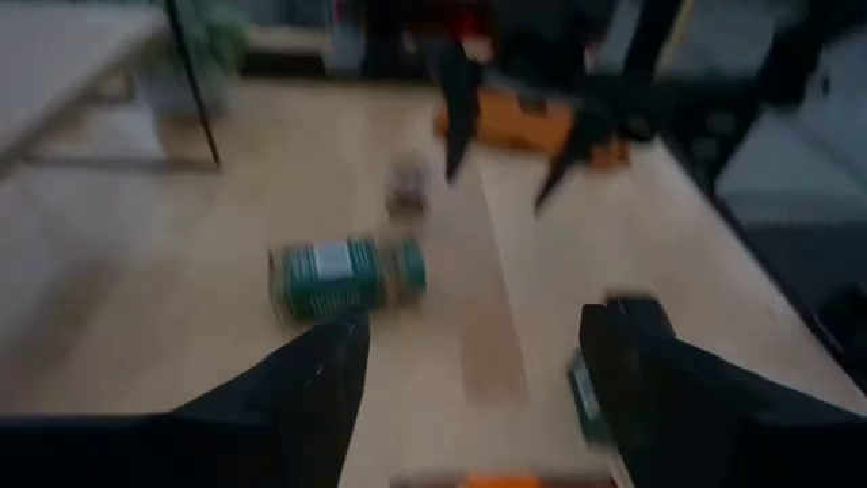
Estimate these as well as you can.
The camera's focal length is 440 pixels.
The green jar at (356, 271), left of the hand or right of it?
left

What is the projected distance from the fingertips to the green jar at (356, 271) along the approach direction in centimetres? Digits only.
17.9

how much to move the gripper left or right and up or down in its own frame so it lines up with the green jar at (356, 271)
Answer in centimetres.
left: 6.5, down: 6.2

